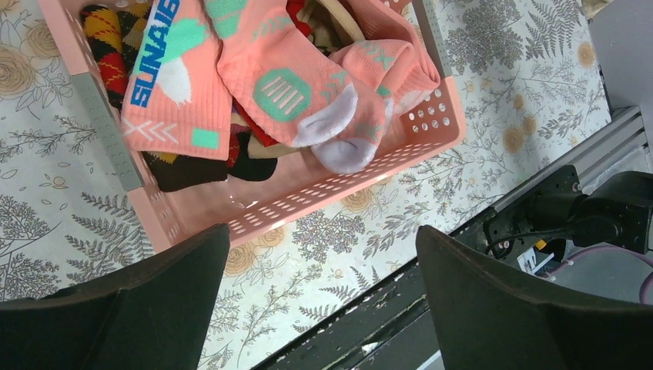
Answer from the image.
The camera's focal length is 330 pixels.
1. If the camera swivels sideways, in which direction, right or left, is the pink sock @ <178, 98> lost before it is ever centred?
right
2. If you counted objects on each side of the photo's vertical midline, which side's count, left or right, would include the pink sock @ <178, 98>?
left
